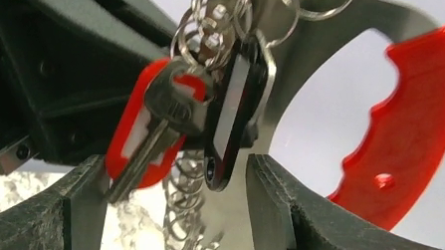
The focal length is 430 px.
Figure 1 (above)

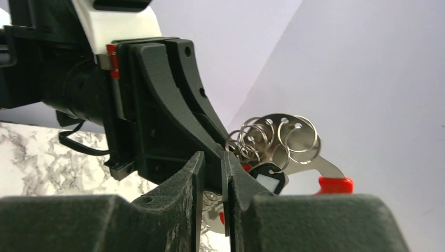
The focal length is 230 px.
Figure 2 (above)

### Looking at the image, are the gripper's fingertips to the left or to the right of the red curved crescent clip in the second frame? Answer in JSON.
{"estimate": "left"}

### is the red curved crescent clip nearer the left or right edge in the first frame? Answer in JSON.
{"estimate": "right"}

